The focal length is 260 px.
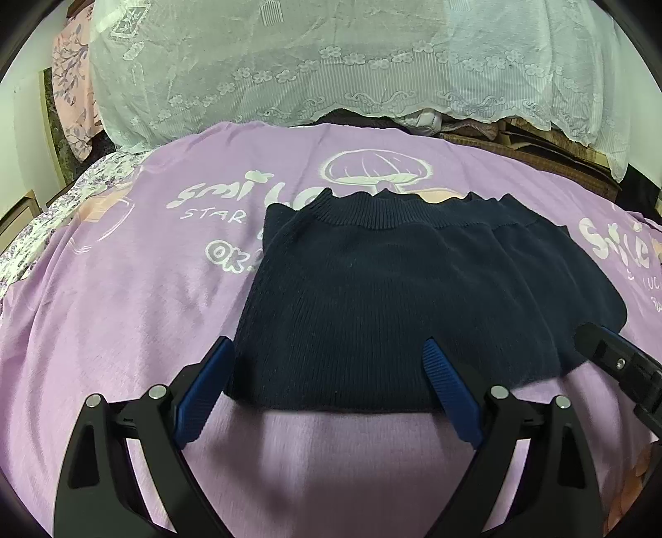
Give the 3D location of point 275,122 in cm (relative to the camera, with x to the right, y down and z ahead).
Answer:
(-13.7, -38.7, 56.9)

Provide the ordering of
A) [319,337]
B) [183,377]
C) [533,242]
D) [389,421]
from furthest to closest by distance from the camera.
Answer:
[533,242], [319,337], [389,421], [183,377]

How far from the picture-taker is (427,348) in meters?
0.111

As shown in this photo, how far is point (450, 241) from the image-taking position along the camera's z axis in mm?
199

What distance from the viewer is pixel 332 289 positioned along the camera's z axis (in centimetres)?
16.4

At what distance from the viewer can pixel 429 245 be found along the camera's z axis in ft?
0.643

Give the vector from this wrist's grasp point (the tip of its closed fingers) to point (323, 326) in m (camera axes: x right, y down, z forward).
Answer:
(-0.003, -0.004, 0.009)

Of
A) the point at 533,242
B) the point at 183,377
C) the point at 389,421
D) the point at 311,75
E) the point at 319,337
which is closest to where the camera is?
the point at 183,377

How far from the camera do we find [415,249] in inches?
7.70

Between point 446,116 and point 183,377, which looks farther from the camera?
point 446,116

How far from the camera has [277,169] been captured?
0.336 m

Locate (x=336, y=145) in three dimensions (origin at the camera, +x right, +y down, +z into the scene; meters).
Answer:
(0.014, -0.215, 0.397)

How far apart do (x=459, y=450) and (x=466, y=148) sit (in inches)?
17.62

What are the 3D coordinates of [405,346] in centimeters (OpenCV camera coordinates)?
(4.1, 4.0, 12.8)

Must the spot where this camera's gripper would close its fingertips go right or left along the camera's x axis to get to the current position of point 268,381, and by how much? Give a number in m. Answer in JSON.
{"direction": "left", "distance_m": 0.030}

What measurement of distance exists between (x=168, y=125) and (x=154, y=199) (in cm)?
47.0

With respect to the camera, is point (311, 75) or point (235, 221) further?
point (311, 75)

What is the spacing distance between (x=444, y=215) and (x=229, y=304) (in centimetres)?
20.8

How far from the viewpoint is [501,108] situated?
396 millimetres

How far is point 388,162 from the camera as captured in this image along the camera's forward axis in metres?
0.356

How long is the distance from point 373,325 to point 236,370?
79mm

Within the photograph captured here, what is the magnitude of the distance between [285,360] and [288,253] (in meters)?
0.084

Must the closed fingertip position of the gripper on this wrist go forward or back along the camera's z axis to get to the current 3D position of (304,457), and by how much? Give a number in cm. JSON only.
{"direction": "back", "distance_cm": 3.6}

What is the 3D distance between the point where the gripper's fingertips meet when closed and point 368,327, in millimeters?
25

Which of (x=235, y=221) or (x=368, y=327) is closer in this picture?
(x=368, y=327)

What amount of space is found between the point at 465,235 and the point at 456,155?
0.227 metres

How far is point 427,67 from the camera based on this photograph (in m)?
0.405
